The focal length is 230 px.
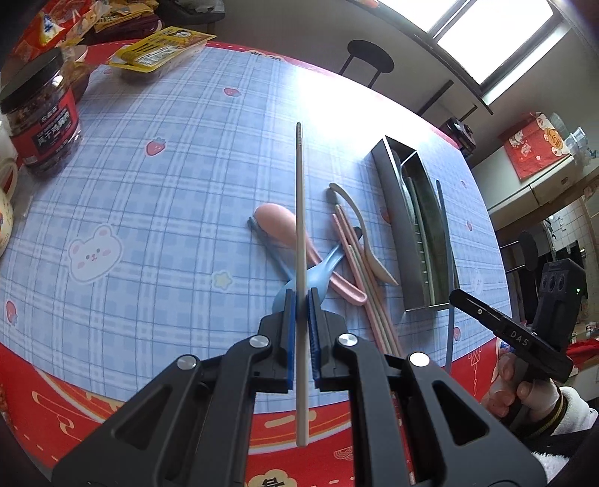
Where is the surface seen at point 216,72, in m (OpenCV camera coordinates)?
(-0.145, -0.293, 0.305)

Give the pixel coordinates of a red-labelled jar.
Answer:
[41, 124]

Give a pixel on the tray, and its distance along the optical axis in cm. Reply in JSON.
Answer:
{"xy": [406, 235], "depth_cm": 27.8}

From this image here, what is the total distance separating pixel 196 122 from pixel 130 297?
225 mm

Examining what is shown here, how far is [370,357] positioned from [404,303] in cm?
23.3

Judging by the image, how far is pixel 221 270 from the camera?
7.96 inches

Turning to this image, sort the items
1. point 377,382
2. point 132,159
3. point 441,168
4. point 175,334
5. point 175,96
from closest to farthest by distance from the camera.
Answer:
point 377,382 < point 175,334 < point 132,159 < point 175,96 < point 441,168

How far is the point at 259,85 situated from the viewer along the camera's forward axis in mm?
327

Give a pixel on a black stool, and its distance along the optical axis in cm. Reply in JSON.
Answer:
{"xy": [368, 56], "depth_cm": 80.3}

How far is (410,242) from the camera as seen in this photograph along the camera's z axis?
268mm

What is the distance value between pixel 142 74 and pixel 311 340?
39.7 centimetres

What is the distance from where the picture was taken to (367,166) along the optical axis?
34.4 cm

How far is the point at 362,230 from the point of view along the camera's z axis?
0.864ft

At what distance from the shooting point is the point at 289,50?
0.895 metres

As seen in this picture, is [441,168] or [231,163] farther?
[441,168]

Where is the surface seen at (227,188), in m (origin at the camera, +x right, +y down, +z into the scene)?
(-0.077, -0.056, 0.235)

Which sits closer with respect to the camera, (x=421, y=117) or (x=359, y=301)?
(x=359, y=301)

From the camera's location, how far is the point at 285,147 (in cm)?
29.1

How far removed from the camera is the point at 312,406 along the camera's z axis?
18.2 centimetres

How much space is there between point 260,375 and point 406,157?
0.427 m

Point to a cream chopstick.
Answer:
(300,195)
